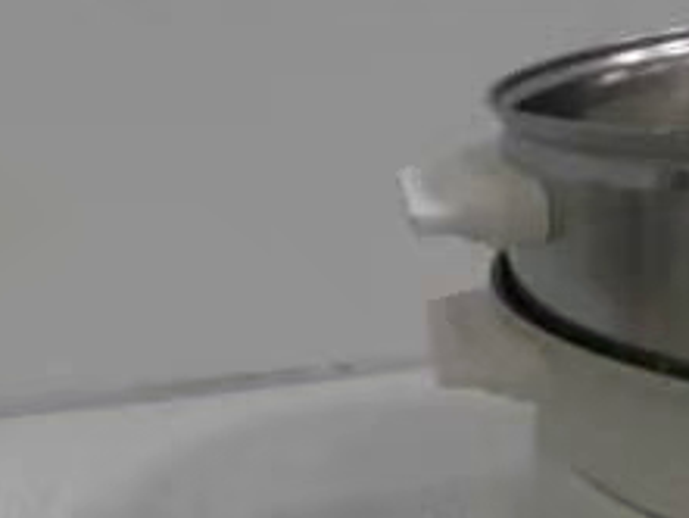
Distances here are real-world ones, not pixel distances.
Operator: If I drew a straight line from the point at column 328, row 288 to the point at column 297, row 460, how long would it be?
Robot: about 14.3 cm
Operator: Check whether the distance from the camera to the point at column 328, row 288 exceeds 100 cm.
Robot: no
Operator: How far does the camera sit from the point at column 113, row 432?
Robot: about 66.7 cm
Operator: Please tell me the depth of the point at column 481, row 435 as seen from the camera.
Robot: about 62.1 cm
